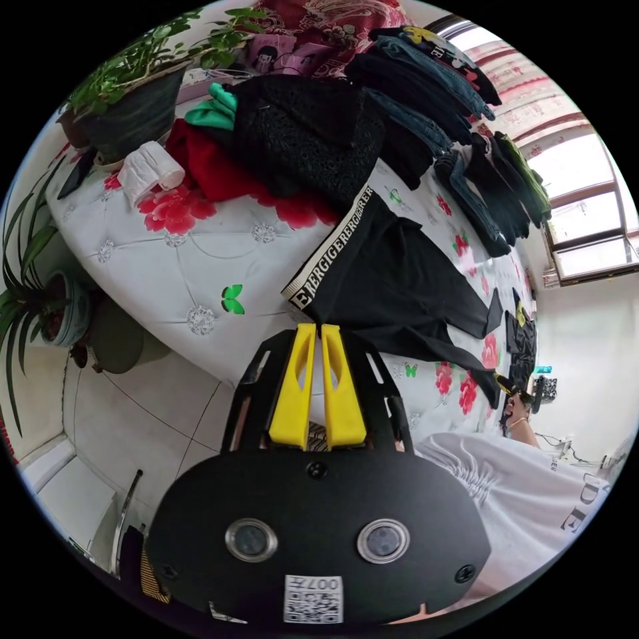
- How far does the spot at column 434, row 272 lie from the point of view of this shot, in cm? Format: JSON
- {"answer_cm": 40.8}
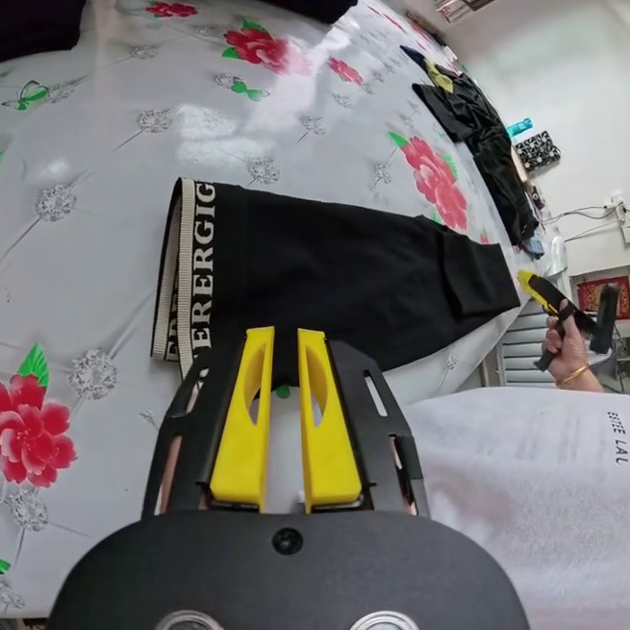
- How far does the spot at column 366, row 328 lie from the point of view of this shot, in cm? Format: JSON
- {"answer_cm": 29.4}
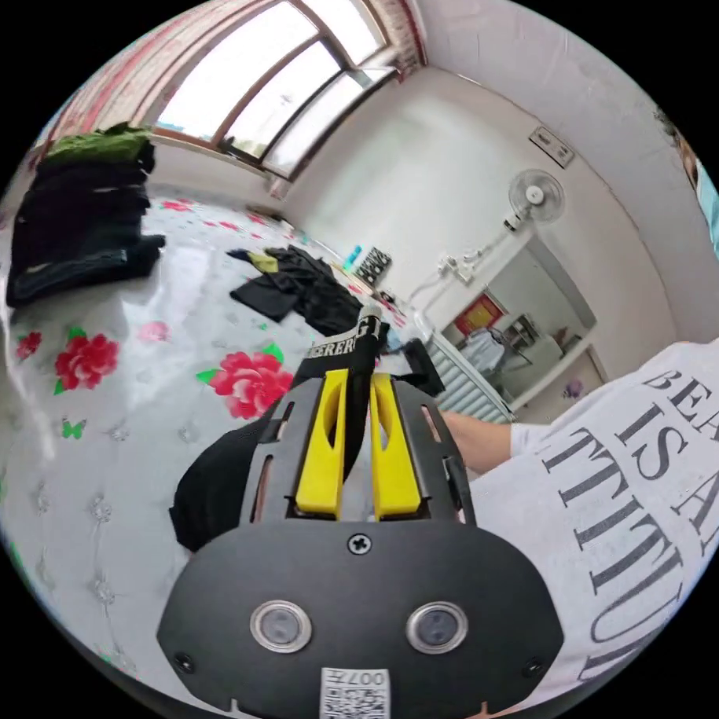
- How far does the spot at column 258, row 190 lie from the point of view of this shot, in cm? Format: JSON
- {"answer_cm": 167.6}
